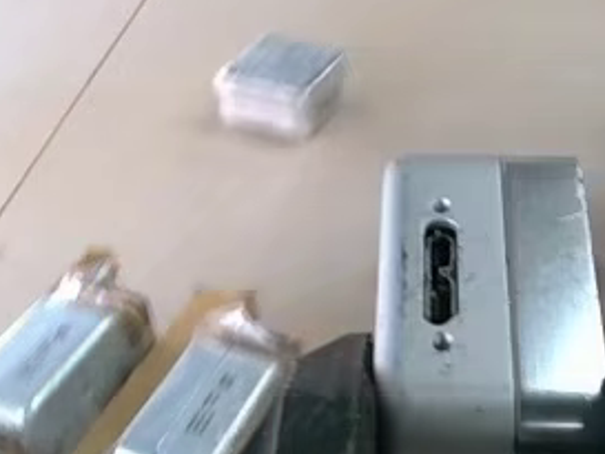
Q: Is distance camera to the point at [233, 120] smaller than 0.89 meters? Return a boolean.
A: True
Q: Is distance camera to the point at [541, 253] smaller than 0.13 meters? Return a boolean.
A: True
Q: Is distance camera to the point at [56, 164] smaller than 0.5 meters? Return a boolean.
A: True
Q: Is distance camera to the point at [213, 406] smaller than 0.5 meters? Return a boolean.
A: True
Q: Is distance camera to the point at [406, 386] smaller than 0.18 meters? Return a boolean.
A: True
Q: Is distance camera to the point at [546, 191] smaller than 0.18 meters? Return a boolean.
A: True
